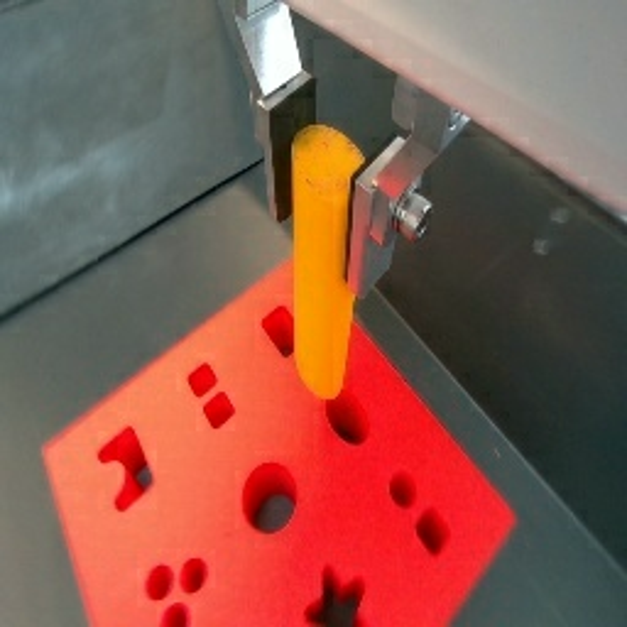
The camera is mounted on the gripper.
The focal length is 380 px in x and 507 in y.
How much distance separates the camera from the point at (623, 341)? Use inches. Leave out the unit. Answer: 9.4
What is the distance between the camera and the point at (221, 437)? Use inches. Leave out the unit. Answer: 10.6
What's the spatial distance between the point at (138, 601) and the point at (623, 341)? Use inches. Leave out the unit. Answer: 12.6
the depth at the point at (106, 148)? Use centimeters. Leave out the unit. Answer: 42.5
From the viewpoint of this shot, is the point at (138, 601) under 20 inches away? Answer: Yes.
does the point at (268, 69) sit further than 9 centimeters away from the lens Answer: Yes.
